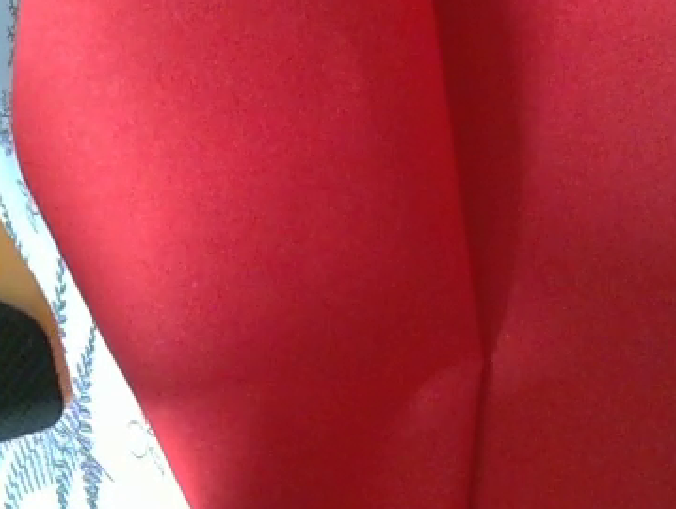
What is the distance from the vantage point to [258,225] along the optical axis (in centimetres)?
8.2

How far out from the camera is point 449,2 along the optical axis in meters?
0.082

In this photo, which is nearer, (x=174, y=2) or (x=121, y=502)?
(x=174, y=2)

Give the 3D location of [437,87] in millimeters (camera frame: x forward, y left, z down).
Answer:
(83, -11, -18)

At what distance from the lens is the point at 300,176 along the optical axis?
8.1 cm

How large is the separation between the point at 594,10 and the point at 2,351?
7.4 centimetres

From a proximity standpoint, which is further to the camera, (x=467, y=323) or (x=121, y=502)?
(x=121, y=502)

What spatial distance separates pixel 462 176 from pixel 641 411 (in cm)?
3.0

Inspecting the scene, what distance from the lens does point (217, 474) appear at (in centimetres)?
8.9

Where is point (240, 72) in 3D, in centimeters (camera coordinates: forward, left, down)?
(7.8, 1.0, -1.9)

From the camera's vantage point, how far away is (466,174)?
0.083 metres

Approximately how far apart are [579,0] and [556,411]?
0.039m

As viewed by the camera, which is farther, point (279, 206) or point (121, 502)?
point (121, 502)

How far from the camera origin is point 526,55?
7.6 centimetres

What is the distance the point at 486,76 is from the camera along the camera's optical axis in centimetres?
7.9

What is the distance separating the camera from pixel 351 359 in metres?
0.084

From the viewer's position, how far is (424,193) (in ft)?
0.272

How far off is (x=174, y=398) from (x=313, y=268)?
0.080ft

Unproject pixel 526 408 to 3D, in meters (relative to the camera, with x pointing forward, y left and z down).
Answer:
(0.077, -0.019, 0.016)

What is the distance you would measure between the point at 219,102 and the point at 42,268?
0.122 m

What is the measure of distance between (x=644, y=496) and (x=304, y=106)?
0.166 ft
